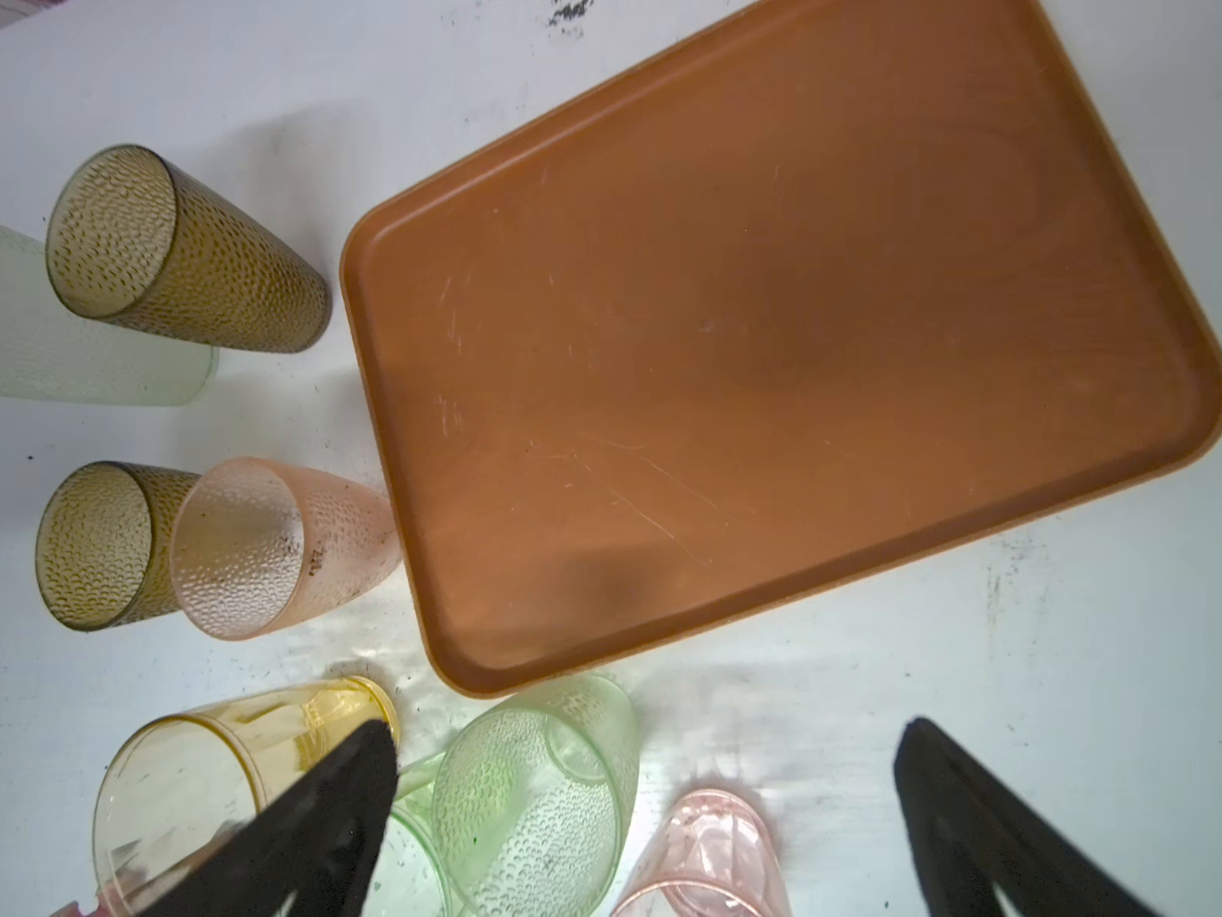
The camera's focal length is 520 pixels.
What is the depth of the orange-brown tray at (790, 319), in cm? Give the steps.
Real size ≈ 38.2 cm
Edges: (377, 434), (1129, 181)
Size in the image = √((1129 - 377)² + (434 - 181)²) = 793 px
Distance from the camera = focal length · real size / size in the image = 520 · 38.2 / 793 = 25.0 cm
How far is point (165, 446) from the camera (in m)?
0.337
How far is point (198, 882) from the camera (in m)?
0.060
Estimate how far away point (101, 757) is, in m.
0.324
